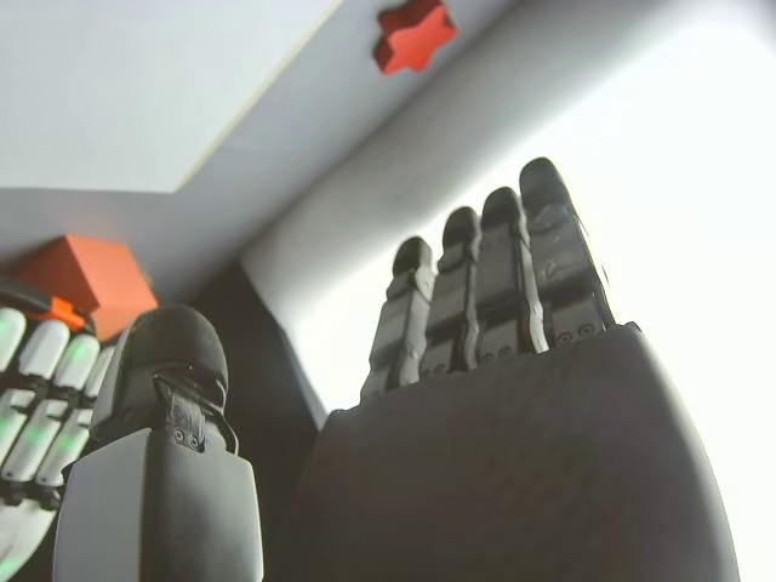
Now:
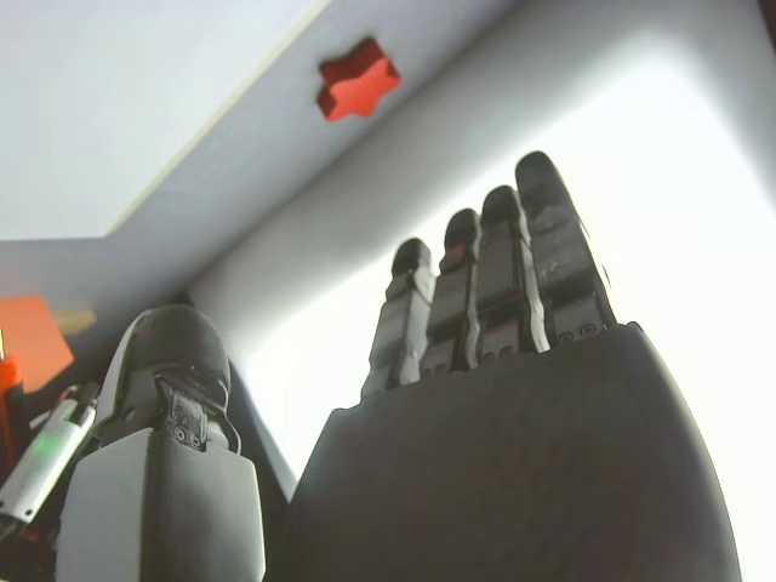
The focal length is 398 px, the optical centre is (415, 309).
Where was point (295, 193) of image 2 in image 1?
[345, 155]
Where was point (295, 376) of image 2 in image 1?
[343, 337]
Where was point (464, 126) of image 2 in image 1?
[517, 80]
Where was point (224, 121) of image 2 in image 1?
[287, 74]
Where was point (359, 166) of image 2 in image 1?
[409, 126]
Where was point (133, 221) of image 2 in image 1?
[200, 176]
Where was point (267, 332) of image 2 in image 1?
[317, 294]
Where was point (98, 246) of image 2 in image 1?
[168, 201]
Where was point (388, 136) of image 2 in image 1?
[439, 93]
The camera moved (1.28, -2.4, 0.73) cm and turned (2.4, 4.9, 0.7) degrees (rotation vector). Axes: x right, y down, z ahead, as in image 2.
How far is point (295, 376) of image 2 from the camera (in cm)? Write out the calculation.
Match in image 1: (343, 337)
Lens distortion: small
With the camera's turn undone = (343, 337) rotated by (-2.4, -4.9, -0.7) degrees = (307, 356)
Shift in y = 356 − 376 = -20 px
Pixels from centre = 356 − 309 = 47 px
Depth = (focal length × move down − pixels from centre × move ahead) / shift = (398 × (-2.4) − 47 × 0.73) / (-20) = (-955.2 − 34.31) / (-20) = -989.51 / (-20) = 49.5 cm
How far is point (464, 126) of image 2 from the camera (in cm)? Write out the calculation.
Match in image 1: (517, 80)
Lens distortion: small
With the camera's turn undone = (517, 80) rotated by (-2.4, -4.9, -0.7) degrees = (477, 104)
Shift in y = 104 − 126 = -22 px
Pixels from centre = 104 − 309 = -205 px
Depth = (focal length × move down − pixels from centre × move ahead) / shift = (398 × (-2.4) − (-205) × 0.73) / (-22) = (-955.2 − (-149.65)) / (-22) = -805.55 / (-22) = 36.6 cm
